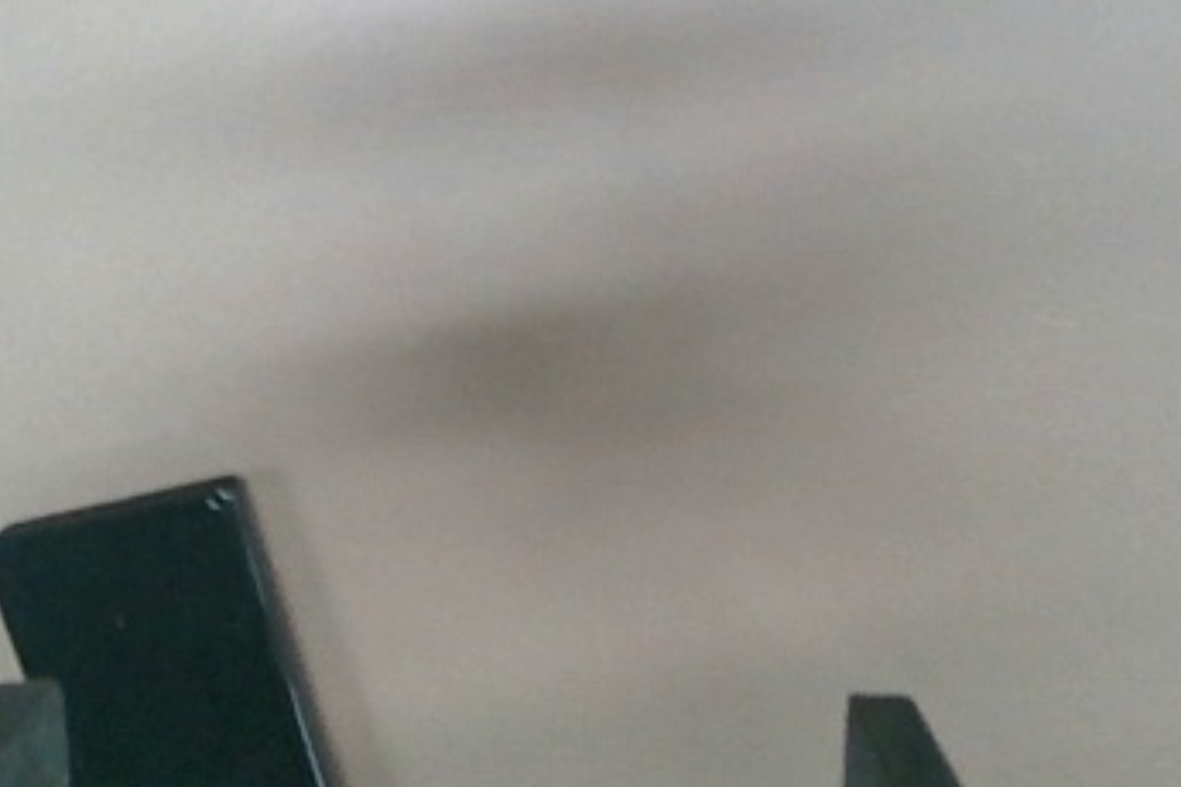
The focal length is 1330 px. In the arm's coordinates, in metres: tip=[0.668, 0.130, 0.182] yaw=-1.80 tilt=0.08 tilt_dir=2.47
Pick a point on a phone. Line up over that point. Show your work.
Phone: pixel (142, 597)
Going straight down, the gripper lands at: (531, 339)
Offset right in the image ~ -0.106 m
Offset up in the image ~ -0.070 m
Image right, in the arm's axes = (cos(yaw), sin(yaw)) = (cos(-1.80), sin(-1.80)) = (-0.227, -0.974)
Image up, in the arm's axes = (-sin(yaw), cos(yaw)) = (0.974, -0.227)
Move = offset right * image right + offset up * image up = -0.106 * (-0.227, -0.974) + (-0.070) * (0.974, -0.227) = (-0.044, 0.119) m
Target = tip + move = (0.668, 0.130) + (-0.044, 0.119) = (0.624, 0.249) m
Distance to move = sqrt((-0.044)**2 + 0.119**2) = 0.127 m
Lined up before the move (within 0.02 m)? 0.127 >= 0.02, so no
